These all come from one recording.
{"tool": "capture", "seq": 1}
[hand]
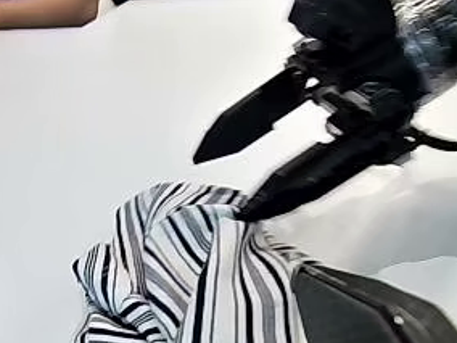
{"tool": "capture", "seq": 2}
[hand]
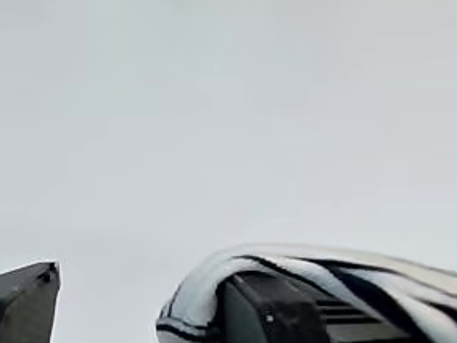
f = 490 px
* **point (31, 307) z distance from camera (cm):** 7.3
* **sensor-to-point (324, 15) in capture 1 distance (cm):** 27.3
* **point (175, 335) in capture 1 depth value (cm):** 23.4
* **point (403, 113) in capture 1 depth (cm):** 27.1
